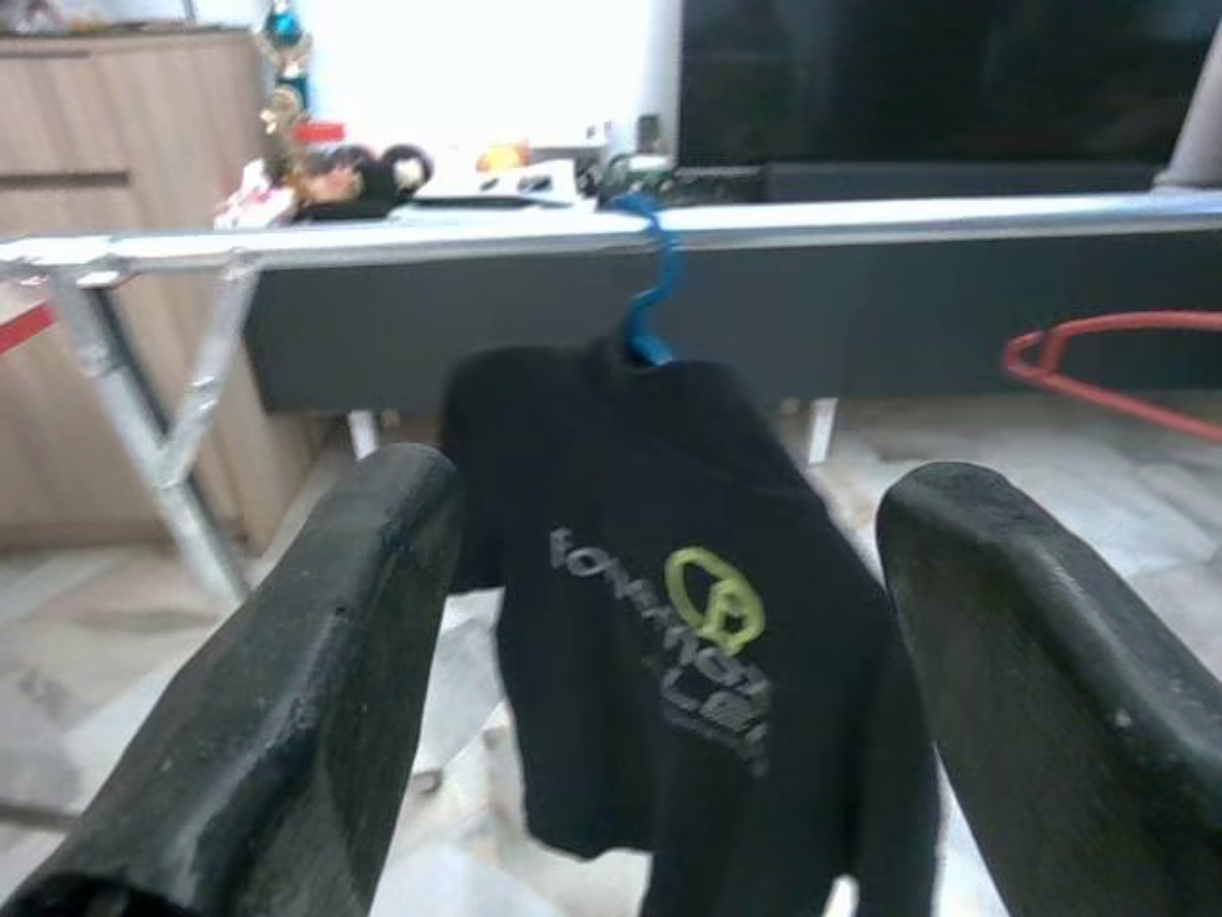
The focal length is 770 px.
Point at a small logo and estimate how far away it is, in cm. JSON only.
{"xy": [732, 619], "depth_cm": 42.3}
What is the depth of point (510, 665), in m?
0.646
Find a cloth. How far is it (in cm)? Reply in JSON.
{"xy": [707, 669], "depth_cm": 45.6}
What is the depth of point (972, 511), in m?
0.085
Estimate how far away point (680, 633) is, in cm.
46.2
